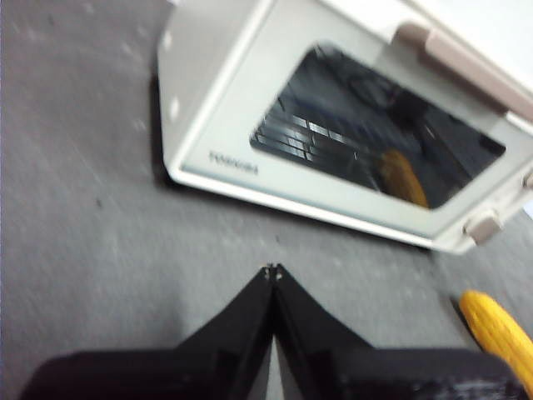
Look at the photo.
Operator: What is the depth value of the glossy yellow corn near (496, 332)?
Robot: 0.371 m.
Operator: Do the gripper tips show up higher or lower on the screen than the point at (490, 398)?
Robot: The gripper tips are higher in the picture.
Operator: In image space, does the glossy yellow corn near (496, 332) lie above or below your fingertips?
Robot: In the picture, the glossy yellow corn near (496, 332) is below the fingertips.
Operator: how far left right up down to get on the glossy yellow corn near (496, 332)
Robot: Shift it 0.218 m right and 0.180 m down.
